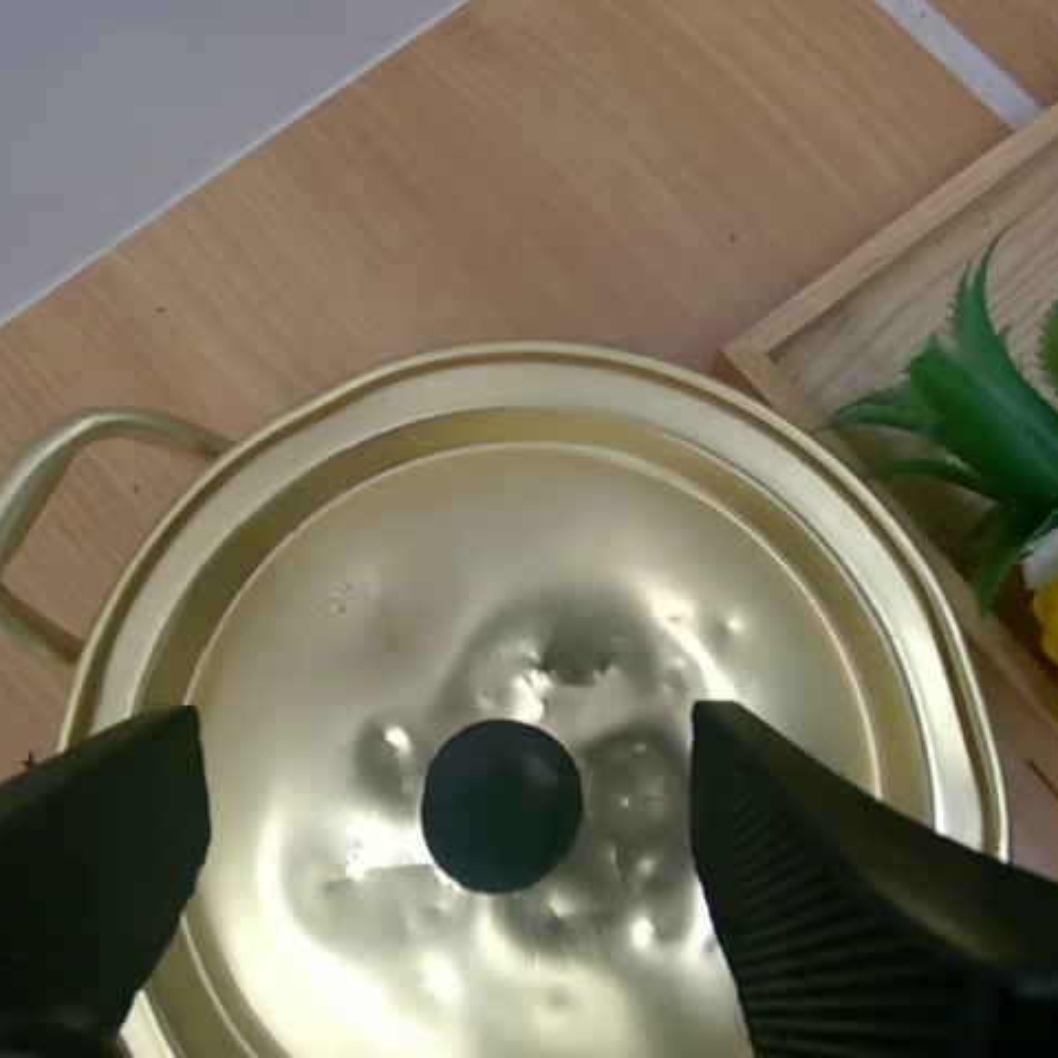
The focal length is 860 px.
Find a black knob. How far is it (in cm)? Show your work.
Position in the image: (503, 805)
Opposite edges: (502, 719), (502, 893)
Apparent span = 893 - 719 = 174 px
Real span ≈ 2.7 cm
Depth = focal length * real span / apparent span = 860 * 2.7 / 174 = 13.3 cm
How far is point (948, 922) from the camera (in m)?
0.058
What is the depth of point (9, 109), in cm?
27.5
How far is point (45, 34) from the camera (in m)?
0.280
